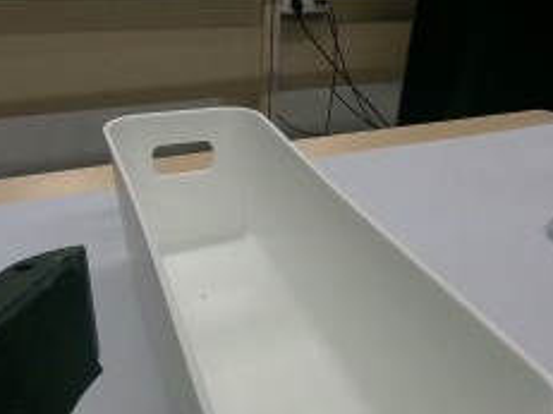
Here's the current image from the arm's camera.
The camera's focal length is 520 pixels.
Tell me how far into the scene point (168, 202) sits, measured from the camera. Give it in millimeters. Point (168, 202) sits about 354 millimeters away.
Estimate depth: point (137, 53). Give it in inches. The depth is 64.4 inches.
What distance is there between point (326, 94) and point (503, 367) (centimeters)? About 214.8 centimeters.
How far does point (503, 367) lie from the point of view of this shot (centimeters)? Close to 15.9 centimeters.
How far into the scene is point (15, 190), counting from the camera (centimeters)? Its depth is about 48.7 centimeters.
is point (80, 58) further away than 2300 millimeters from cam no
